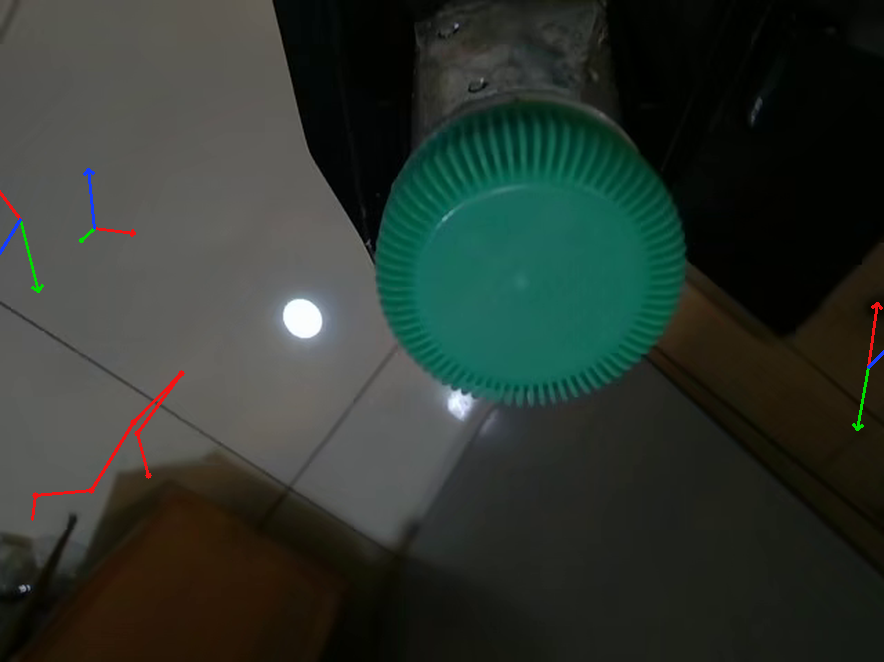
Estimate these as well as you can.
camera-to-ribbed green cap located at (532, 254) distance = 2.3 in
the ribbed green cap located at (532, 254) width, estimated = 1.3 in
